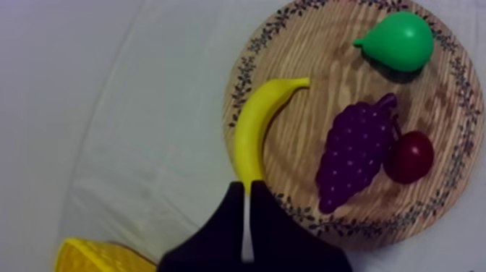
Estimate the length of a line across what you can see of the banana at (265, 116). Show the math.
True size ≈ 12.4 cm
Opposite edges: (238, 174), (284, 79)
Size in pixels = √((284 − 238)² + (174 − 79)²) = 106 px
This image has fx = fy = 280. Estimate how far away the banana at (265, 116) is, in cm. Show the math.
Depth = focal length × true size / size in pixels = 280 × 12.4 / 106 = 32.8 cm
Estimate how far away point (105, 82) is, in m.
0.483
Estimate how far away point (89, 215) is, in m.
0.458
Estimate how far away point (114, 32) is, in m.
0.468
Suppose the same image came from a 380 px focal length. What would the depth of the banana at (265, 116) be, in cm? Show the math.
Depth = focal length × true size / size in pixels = 380 × 12.4 / 106 = 44.5 cm
